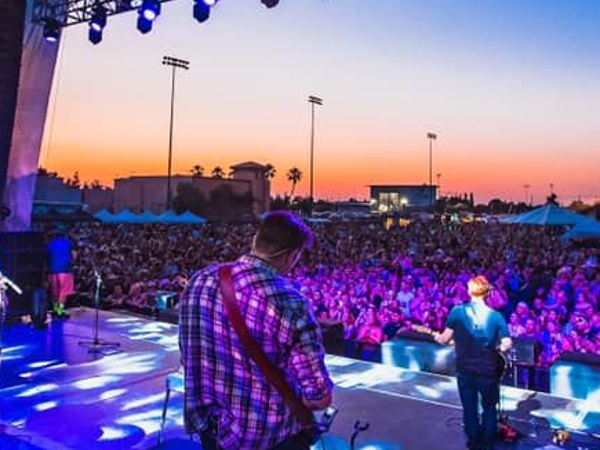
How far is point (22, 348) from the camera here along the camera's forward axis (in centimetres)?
817

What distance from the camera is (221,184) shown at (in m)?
62.1

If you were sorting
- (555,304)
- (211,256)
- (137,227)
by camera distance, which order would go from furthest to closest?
(137,227)
(211,256)
(555,304)

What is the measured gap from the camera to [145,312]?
35.8ft

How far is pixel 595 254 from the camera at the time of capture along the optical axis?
618 inches

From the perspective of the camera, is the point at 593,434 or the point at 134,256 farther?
the point at 134,256

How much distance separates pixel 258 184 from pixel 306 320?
6455 centimetres

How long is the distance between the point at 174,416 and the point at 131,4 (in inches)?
259

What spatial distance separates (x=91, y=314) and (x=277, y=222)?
9.24 metres

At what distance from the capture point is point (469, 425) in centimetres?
490

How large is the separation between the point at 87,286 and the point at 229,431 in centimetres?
1186

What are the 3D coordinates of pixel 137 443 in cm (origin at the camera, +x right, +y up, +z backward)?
(-122, -160, -497)

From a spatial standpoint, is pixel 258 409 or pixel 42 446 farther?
pixel 42 446

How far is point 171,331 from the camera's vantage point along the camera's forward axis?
911 centimetres

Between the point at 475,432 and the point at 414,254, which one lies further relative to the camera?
the point at 414,254

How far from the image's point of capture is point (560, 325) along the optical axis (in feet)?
29.3

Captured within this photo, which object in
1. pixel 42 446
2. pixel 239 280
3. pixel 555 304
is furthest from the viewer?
pixel 555 304

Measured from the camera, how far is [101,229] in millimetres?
31386

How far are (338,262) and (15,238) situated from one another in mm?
8599

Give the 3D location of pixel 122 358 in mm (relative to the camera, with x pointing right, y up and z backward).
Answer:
(-2089, -1520, -7694)

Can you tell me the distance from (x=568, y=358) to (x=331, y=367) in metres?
2.57

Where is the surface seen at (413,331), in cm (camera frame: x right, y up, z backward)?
(137, -126, -791)

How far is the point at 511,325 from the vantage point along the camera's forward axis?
343 inches
